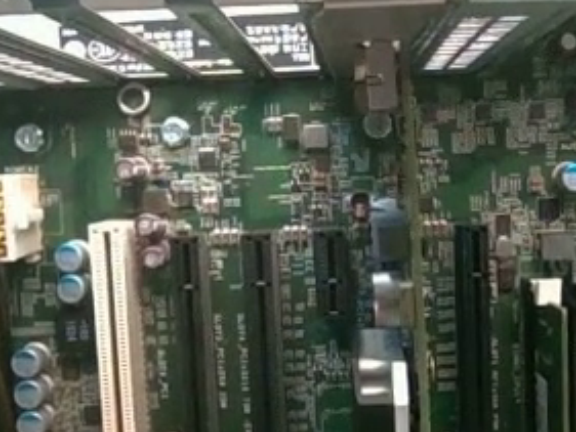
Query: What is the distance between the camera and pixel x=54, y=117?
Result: I'd say 24.2 centimeters.
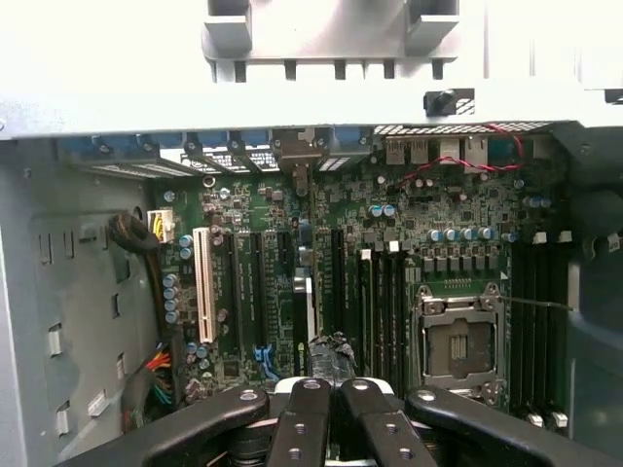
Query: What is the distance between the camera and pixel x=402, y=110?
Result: I'd say 14.3 centimeters.
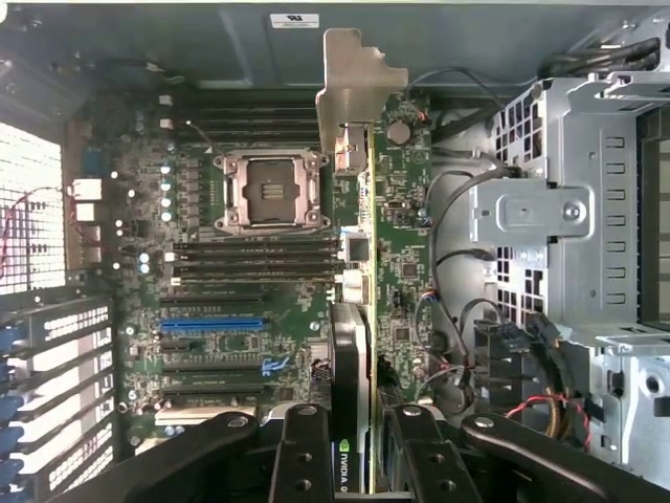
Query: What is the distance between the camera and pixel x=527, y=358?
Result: I'd say 30.0 centimeters.
